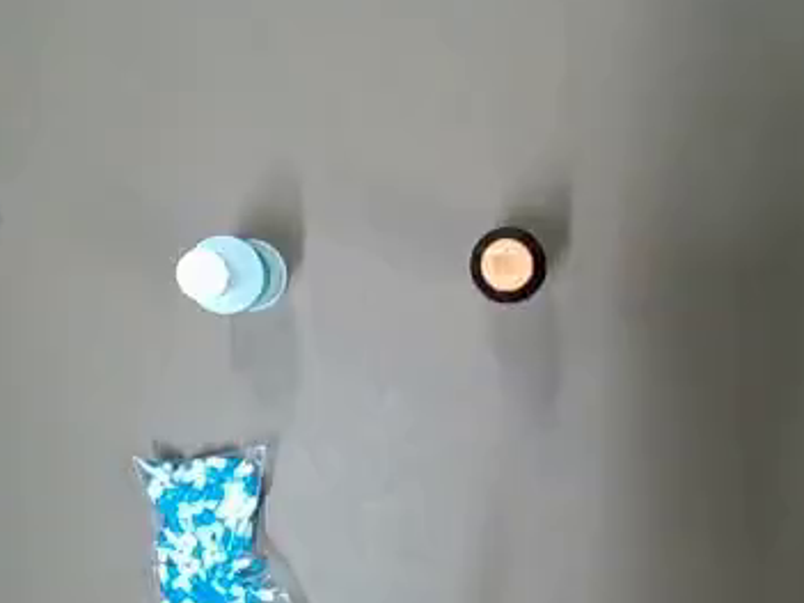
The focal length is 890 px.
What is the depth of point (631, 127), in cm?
57.8
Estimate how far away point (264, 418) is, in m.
0.605
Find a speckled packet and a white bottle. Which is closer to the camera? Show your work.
Speckled packet: pixel (216, 581), depth ≈ 61.2 cm
White bottle: pixel (230, 276), depth ≈ 50.7 cm
Comparison: 50.7 < 61.2
Closer to the camera: white bottle
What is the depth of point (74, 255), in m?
0.595
